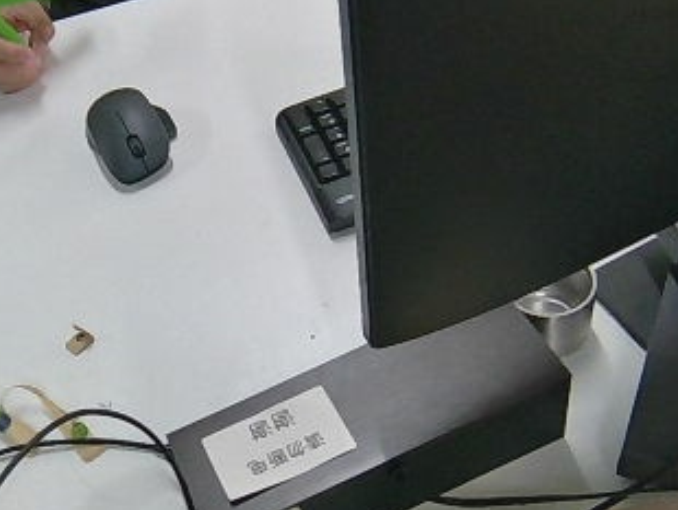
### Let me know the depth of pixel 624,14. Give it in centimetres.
42.8 cm.

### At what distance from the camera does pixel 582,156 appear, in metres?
0.487 m.

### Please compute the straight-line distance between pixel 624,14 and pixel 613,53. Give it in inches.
0.8 in.

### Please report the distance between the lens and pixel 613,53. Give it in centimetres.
44.3 cm.

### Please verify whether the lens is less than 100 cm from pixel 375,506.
Yes.

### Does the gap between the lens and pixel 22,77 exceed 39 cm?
Yes.

